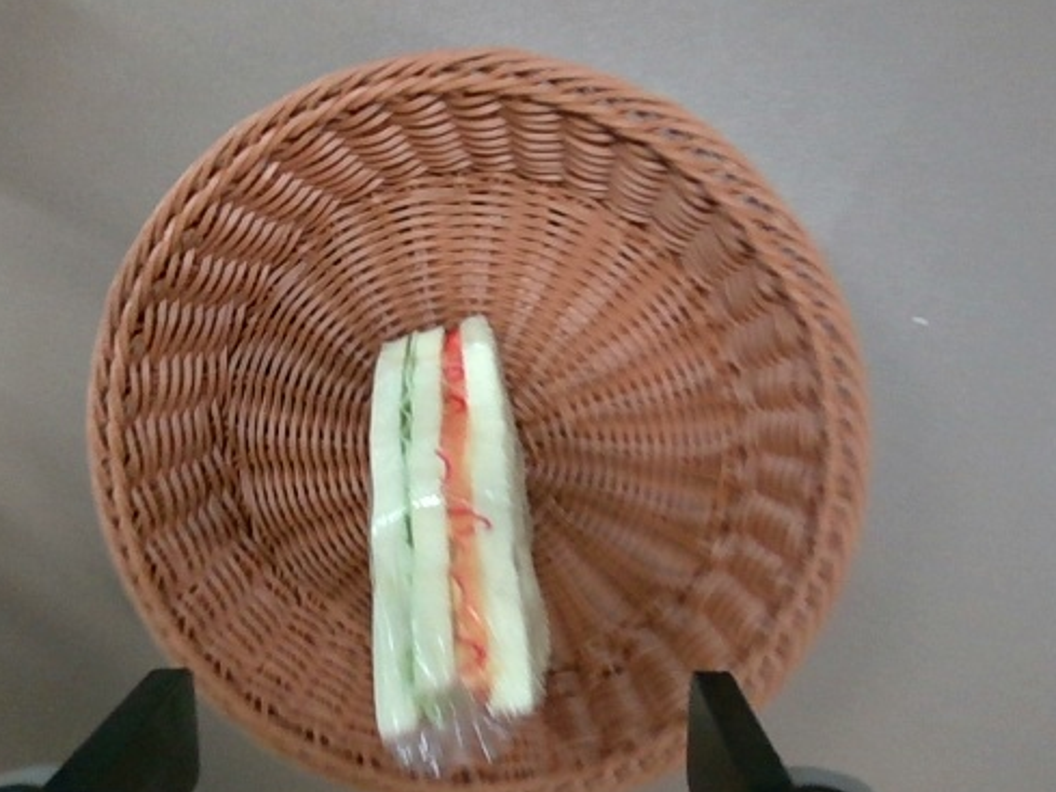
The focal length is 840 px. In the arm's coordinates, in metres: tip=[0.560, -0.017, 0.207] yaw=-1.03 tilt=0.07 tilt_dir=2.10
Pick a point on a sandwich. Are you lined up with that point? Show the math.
Sandwich: at (448, 523)
Going straight down, the gripper lands at: (498, 513)
Offset right in the image: about -0.017 m
Offset up in the image: about -0.003 m
Image right, in the arm's axes = (cos(yaw), sin(yaw)) = (cos(-1.03), sin(-1.03)) = (0.515, -0.857)
Image up, in the arm's axes = (-sin(yaw), cos(yaw)) = (0.857, 0.515)
Move = offset right * image right + offset up * image up = -0.017 * (0.515, -0.857) + (-0.003) * (0.857, 0.515) = (-0.011, 0.013) m
New position = tip + move = (0.560, -0.017) + (-0.011, 0.013) = (0.549, -0.004) m
Distance to move = sqrt((-0.011)^2 + 0.013^2) = 0.017 m
Lined up (within 0.02 m)? 0.017 < 0.02, so yes
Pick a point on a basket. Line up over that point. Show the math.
Basket: at (681, 275)
Going straight down, the gripper lands at: (498, 513)
Offset right in the image: about 0.069 m
Offset up in the image: about 0.079 m
Image right, in the arm's axes = (cos(yaw), sin(yaw)) = (cos(-1.03), sin(-1.03)) = (0.515, -0.857)
Image up, in the arm's axes = (-sin(yaw), cos(yaw)) = (0.857, 0.515)
Move = offset right * image right + offset up * image up = 0.069 * (0.515, -0.857) + 0.079 * (0.857, 0.515) = (0.103, -0.018) m
New position = tip + move = (0.560, -0.017) + (0.103, -0.018) = (0.663, -0.035) m
Distance to move = sqrt(0.103^2 + (-0.018)^2) = 0.105 m
Lined up before the move (within 0.02 m)? 0.105 >= 0.02, so no
